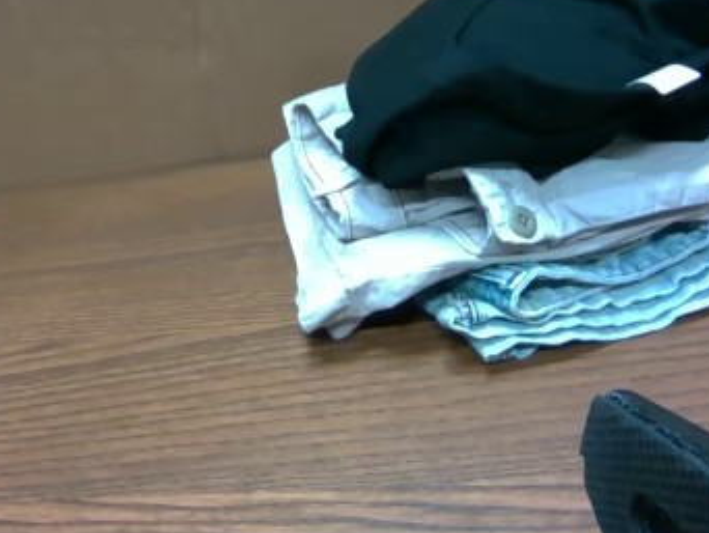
Distance, please: fingertips to the black garment at x=492, y=79. 10.7 in
From the wrist camera view, how far is the white tag from the fingertips? 12.4 in
Is it a move to the right to line the TCP up with the fabric at x=612, y=295? Write 1 for yes and 0 for no. 1
